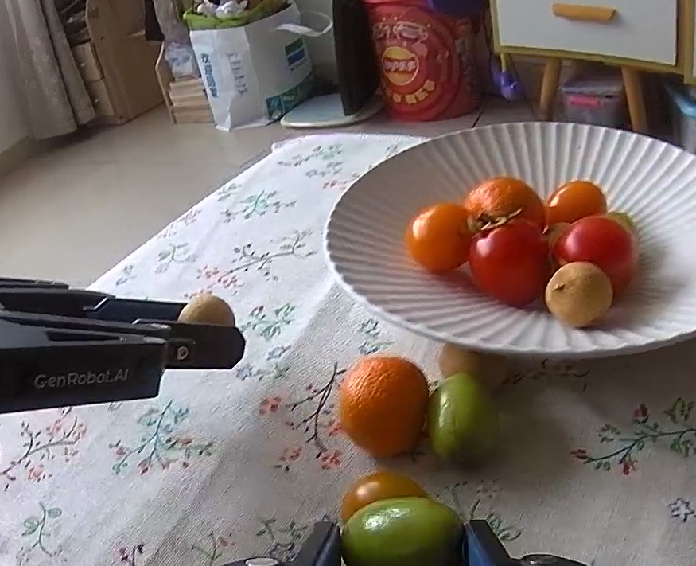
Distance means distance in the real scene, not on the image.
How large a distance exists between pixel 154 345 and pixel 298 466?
81mm

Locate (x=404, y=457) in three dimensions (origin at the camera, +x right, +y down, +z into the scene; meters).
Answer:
(0.021, 0.064, 0.211)

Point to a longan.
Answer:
[459, 364]

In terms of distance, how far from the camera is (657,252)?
0.257 meters

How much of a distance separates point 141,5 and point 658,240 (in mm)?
2149

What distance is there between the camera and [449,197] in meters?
0.319

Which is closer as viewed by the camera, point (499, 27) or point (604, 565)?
point (604, 565)

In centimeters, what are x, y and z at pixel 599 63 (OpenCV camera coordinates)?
(49.9, -47.7, 109.3)

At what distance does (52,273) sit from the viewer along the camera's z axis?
1198 mm

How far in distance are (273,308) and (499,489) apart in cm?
16.1

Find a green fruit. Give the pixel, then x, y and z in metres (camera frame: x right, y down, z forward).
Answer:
(402,546), at (0.011, 0.056, 0.118)

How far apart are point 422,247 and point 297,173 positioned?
21.3cm

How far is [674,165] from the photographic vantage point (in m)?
0.287

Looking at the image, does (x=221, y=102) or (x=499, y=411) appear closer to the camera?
(x=499, y=411)

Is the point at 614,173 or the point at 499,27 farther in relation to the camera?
the point at 499,27

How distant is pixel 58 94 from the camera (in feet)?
6.328

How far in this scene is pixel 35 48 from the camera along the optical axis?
1822mm

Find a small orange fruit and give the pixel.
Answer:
[382, 492]

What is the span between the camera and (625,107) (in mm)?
1088

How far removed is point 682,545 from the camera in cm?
15.4
